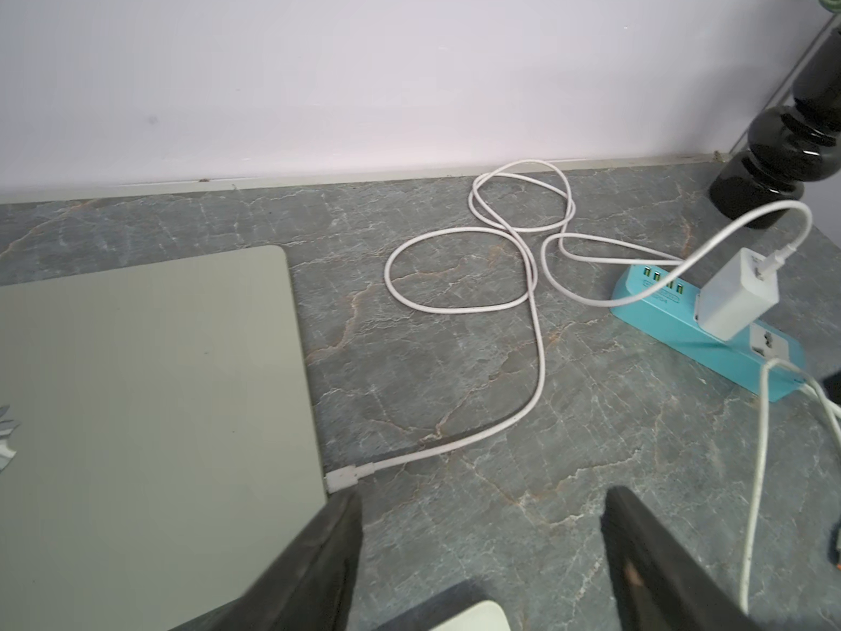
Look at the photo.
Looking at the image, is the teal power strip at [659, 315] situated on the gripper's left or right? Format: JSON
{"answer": "right"}
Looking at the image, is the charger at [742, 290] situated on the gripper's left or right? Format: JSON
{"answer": "right"}
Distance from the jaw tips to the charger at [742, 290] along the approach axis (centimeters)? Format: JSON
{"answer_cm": 18.4}
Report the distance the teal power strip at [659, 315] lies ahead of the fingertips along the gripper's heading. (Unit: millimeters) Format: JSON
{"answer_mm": 212}
